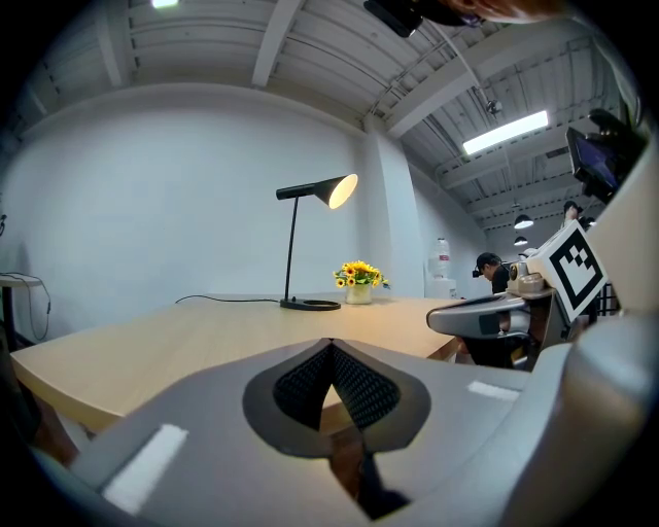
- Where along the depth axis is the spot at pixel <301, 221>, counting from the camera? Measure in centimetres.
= 117.5
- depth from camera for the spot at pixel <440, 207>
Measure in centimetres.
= 279.5
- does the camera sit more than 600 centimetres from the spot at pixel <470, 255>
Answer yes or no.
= No.
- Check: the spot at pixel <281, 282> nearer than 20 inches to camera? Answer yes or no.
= No.
